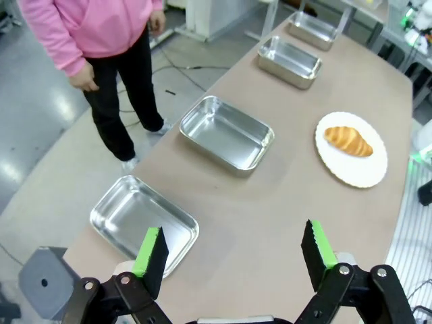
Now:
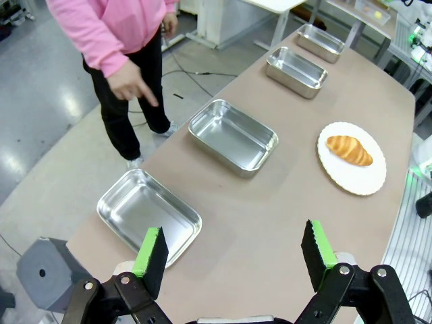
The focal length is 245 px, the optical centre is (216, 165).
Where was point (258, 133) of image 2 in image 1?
[252, 129]
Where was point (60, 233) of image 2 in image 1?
[59, 242]
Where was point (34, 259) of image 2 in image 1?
[35, 269]
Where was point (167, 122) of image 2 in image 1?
[161, 120]
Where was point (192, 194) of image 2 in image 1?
[187, 197]
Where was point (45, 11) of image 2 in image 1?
hidden
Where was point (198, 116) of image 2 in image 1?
[189, 115]
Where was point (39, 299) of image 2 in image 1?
[43, 309]
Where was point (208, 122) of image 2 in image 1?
[200, 120]
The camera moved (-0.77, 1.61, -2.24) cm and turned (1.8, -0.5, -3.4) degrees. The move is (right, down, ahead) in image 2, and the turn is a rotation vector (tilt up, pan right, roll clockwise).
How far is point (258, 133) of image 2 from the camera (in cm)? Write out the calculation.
Match in image 1: (252, 129)
Lens distortion: small
With the camera's turn undone = (252, 129) rotated by (-1.8, 0.5, 3.4) degrees = (256, 139)
Parallax in y = 139 - 133 = 6 px, too small to triangulate
Depth by eye: about 57.1 cm
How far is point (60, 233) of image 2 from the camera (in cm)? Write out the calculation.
Match in image 1: (59, 242)
Lens distortion: too large to triangulate
Depth by eye: about 129.3 cm
